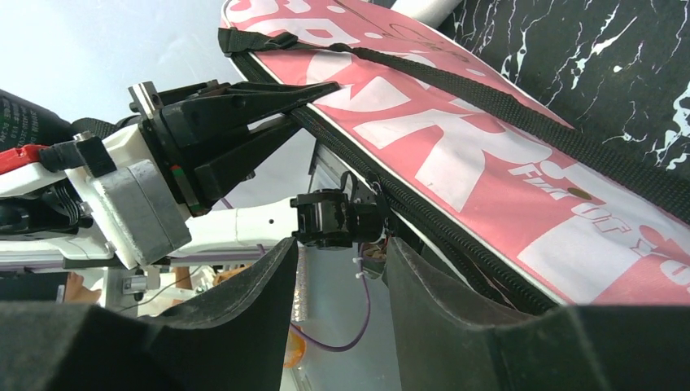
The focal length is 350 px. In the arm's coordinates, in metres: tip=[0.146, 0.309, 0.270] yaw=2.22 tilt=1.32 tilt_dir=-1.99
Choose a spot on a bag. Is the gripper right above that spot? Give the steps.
Bag: pixel (547, 235)
Going straight down, the gripper lands at: (430, 247)
Offset right in the image ≈ 0.039 m
Offset up in the image ≈ 0.005 m
Image right, in the arm's axes = (cos(yaw), sin(yaw)) = (cos(2.22), sin(2.22)) = (-0.605, 0.797)
Image up, in the arm's axes = (-sin(yaw), cos(yaw)) = (-0.797, -0.605)
Move = offset right * image right + offset up * image up = 0.039 * (-0.605, 0.797) + 0.005 * (-0.797, -0.605) = (-0.028, 0.028) m
New position = tip + move = (0.146, 0.309) + (-0.028, 0.028) = (0.118, 0.337) m
Distance to move = sqrt((-0.028)^2 + 0.028^2) = 0.040 m
Lined up (within 0.02 m)? 0.040 >= 0.02, so no
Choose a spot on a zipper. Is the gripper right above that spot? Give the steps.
Zipper: pixel (482, 268)
Going straight down, the gripper lands at: (430, 247)
Offset right in the image ≈ 0.023 m
Offset up in the image ≈ -0.009 m
Image right, in the arm's axes = (cos(yaw), sin(yaw)) = (cos(2.22), sin(2.22)) = (-0.605, 0.797)
Image up, in the arm's axes = (-sin(yaw), cos(yaw)) = (-0.797, -0.605)
Move = offset right * image right + offset up * image up = 0.023 * (-0.605, 0.797) + (-0.009) * (-0.797, -0.605) = (-0.007, 0.024) m
New position = tip + move = (0.146, 0.309) + (-0.007, 0.024) = (0.139, 0.333) m
Distance to move = sqrt((-0.007)^2 + 0.024^2) = 0.025 m
Lined up (within 0.02 m)? 0.025 >= 0.02, so no
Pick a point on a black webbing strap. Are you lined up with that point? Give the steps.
Black webbing strap: pixel (473, 93)
Going straight down, the gripper lands at: (430, 247)
Offset right in the image ≈ -0.021 m, ignoring height (the point only appears right of the landing spot because of the viewpoint)
Offset up in the image ≈ 0.101 m
Image right, in the arm's axes = (cos(yaw), sin(yaw)) = (cos(2.22), sin(2.22)) = (-0.605, 0.797)
Image up, in the arm's axes = (-sin(yaw), cos(yaw)) = (-0.797, -0.605)
Move = offset right * image right + offset up * image up = -0.021 * (-0.605, 0.797) + 0.101 * (-0.797, -0.605) = (-0.068, -0.078) m
New position = tip + move = (0.146, 0.309) + (-0.068, -0.078) = (0.078, 0.231) m
Distance to move = sqrt((-0.068)^2 + (-0.078)^2) = 0.103 m
Lined up (within 0.02 m)? 0.103 >= 0.02, so no
